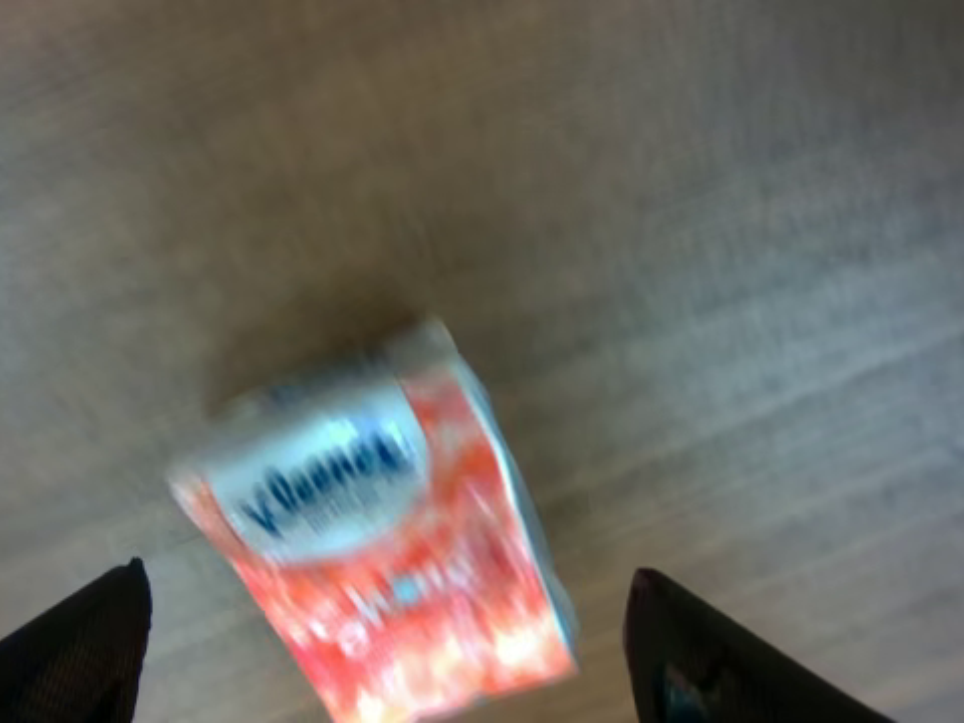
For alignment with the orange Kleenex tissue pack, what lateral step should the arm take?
Right by 0.3 cm.
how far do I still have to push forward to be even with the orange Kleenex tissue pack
1.7 cm.
